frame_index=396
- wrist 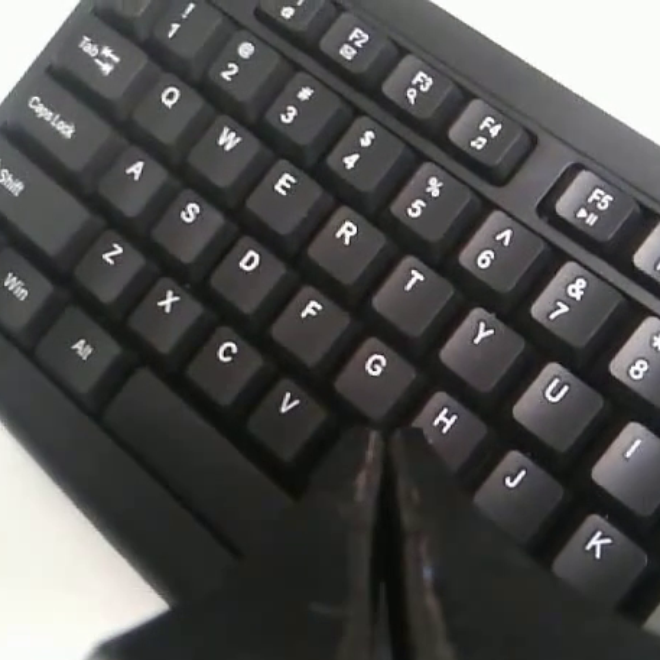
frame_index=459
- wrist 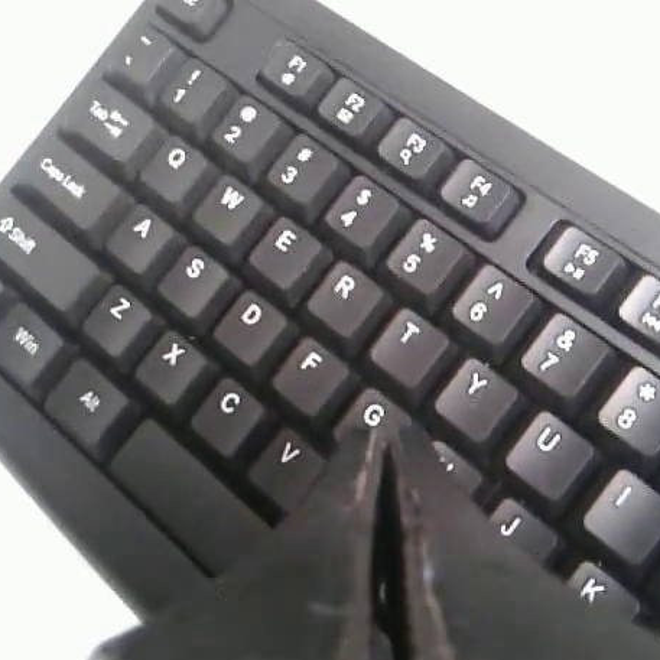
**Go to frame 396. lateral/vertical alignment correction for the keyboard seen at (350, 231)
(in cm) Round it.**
1cm left, 4cm up

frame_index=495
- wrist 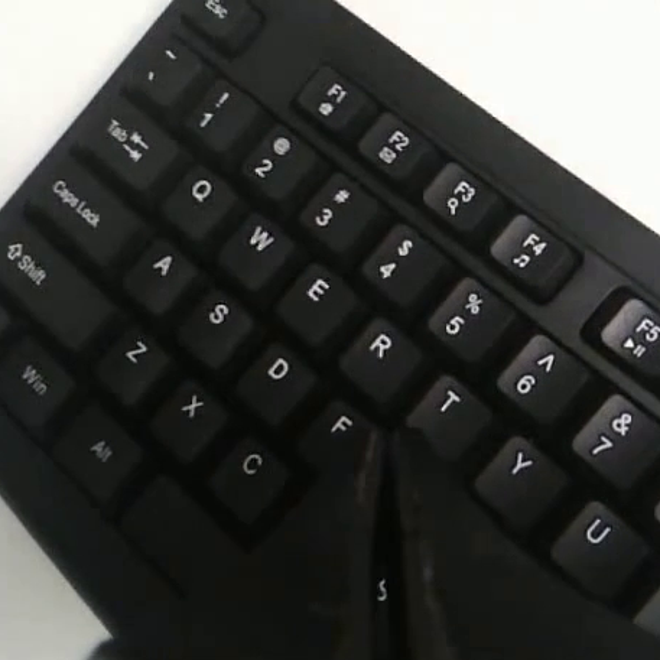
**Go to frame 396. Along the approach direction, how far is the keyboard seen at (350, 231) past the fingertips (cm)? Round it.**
~6cm

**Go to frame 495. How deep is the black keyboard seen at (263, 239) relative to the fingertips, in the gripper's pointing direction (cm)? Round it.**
~6cm

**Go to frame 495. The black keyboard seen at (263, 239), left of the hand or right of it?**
Left

